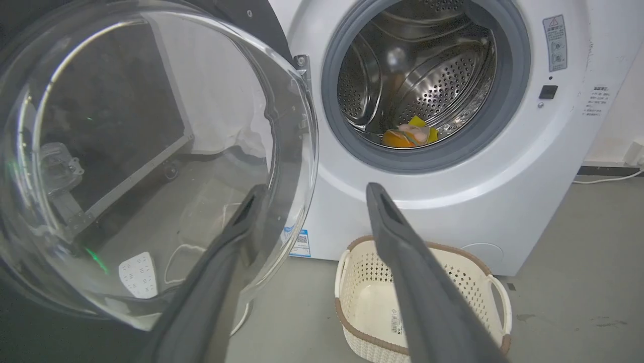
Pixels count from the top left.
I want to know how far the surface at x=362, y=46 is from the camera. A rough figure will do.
That's 73 cm.

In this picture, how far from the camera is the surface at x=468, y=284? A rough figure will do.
Around 54 cm.

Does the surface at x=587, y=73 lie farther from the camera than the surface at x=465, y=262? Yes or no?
No.

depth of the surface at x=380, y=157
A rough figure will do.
It's roughly 51 cm from the lens.

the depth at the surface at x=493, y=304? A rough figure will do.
Estimated at 45 cm.

